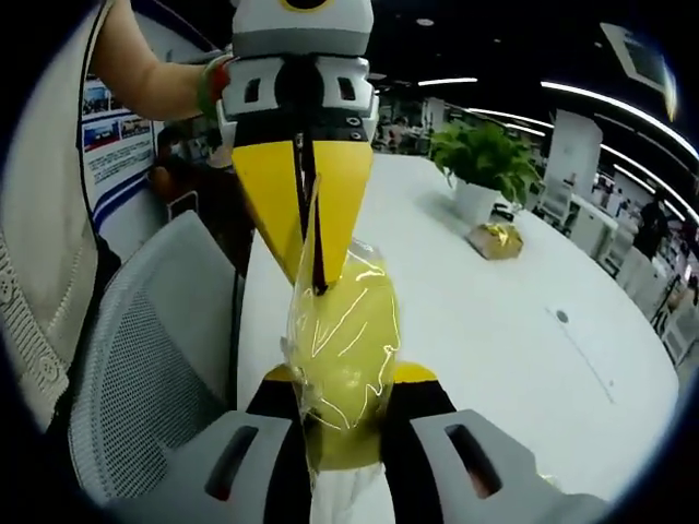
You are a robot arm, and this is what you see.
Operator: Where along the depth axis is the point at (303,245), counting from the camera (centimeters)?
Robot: 6.3 cm or so.
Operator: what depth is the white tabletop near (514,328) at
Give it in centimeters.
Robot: Maybe 31.8 cm.
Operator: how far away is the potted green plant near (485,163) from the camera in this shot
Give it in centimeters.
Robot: I'd estimate 51.4 cm.
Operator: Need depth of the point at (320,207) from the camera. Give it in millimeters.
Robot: That's 64 mm.
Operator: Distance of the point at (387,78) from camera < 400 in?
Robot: Yes.
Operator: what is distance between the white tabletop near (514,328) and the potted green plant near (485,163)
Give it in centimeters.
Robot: 43.8 cm
